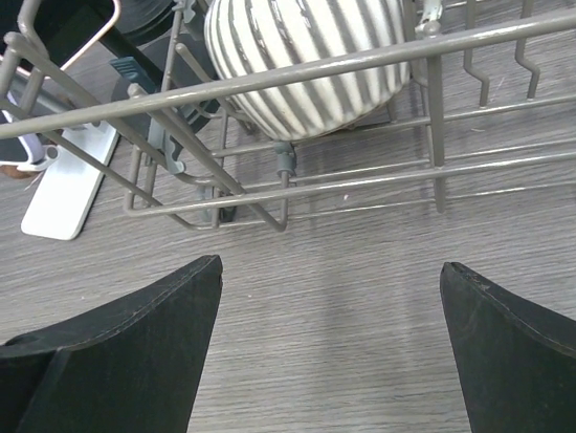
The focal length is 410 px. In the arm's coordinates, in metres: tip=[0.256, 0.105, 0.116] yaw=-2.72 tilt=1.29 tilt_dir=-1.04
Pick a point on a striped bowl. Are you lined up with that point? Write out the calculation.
Striped bowl: pixel (270, 20)
Where the gripper would land if lowered straight down: (390, 320)
Gap right in the picture ≈ -0.015 m
Gap up in the picture ≈ 0.097 m
Picture right, in the arm's axes = (cos(yaw), sin(yaw)) = (cos(-2.72), sin(-2.72)) = (-0.912, -0.409)
Picture up, in the arm's axes = (-sin(yaw), cos(yaw)) = (0.409, -0.912)
Move = gap right · picture right + gap up · picture up = -0.015 · (-0.912, -0.409) + 0.097 · (0.409, -0.912) = (0.053, -0.082) m
New position = tip + move = (0.256, 0.105) + (0.053, -0.082) = (0.309, 0.023) m
Length of the move = √(0.053² + (-0.082)²) = 0.098 m
Lined up (within 0.02 m)? 0.098 ≥ 0.02, so no
